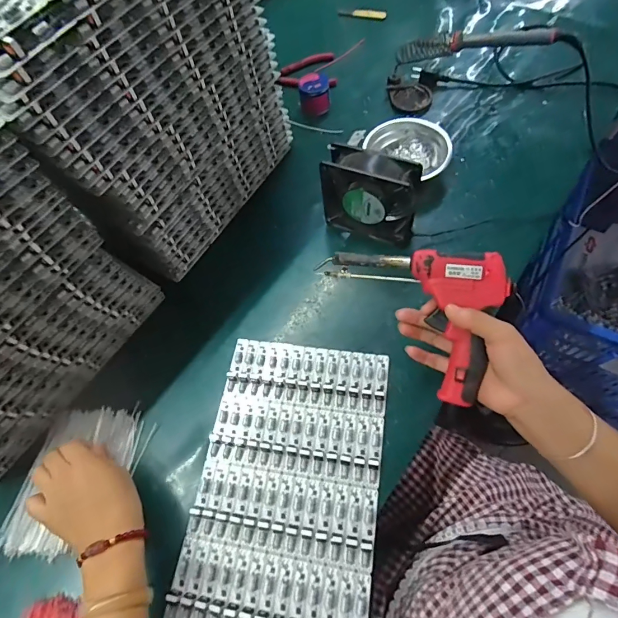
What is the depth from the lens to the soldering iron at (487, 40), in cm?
59.6
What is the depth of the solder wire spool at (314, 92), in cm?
68.7
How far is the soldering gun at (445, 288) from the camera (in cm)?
40.5
